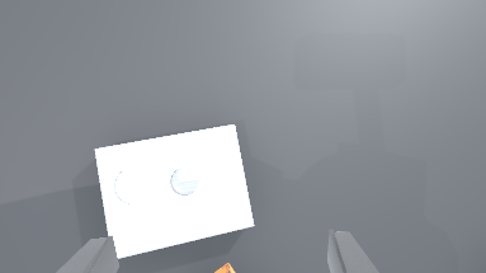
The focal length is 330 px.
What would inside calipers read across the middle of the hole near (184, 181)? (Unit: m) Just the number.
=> 0.015
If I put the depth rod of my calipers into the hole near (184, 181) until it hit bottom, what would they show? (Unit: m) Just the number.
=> 0.010
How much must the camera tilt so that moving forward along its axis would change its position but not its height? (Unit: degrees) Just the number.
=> 82
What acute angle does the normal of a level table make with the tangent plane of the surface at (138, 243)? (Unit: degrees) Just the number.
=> 90
